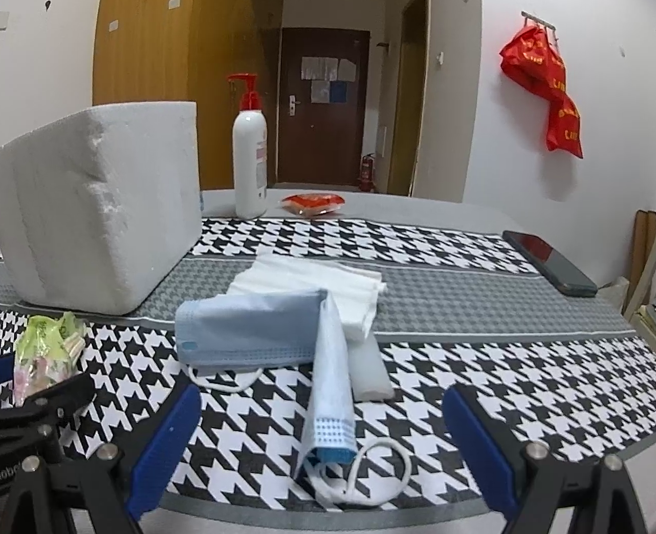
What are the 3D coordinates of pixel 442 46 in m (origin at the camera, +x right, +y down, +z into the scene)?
(0.649, -1.270, 1.373)

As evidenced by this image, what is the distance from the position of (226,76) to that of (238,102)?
13.46 inches

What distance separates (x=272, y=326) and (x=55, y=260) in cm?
19.4

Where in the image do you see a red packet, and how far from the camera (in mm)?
[312, 204], 414 mm

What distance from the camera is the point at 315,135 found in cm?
358.1

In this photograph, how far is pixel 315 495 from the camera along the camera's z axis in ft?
0.36

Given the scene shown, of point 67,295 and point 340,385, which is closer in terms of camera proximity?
point 340,385

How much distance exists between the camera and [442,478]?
0.12 meters

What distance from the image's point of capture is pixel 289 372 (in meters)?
0.18

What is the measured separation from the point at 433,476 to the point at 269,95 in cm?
342.6

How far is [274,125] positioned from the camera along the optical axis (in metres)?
3.37

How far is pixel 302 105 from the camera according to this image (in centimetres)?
341.1

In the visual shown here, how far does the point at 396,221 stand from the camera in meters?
0.43

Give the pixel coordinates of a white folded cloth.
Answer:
(320, 281)

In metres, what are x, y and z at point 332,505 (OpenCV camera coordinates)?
(0.003, 0.100, 0.105)

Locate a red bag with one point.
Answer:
(545, 85)

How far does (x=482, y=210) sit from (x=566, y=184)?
116.7 centimetres

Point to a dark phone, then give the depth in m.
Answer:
[549, 261], 0.335 m

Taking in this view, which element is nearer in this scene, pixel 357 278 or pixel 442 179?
pixel 357 278

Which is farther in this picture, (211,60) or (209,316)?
(211,60)

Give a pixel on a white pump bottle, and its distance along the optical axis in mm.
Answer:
(249, 163), 375 mm

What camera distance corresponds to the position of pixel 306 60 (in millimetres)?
3150

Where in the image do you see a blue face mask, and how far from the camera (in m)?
(269, 342), 0.172 m
